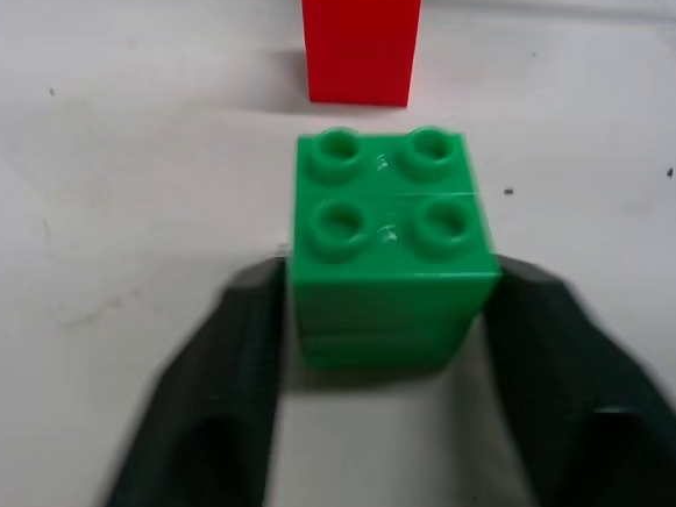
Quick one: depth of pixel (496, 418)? 3.6 inches.
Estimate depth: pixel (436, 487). 3.3 inches.
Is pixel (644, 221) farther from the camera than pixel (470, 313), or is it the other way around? Pixel (644, 221).
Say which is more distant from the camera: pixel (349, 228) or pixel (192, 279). Pixel (192, 279).
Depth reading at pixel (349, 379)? 3.7 inches.
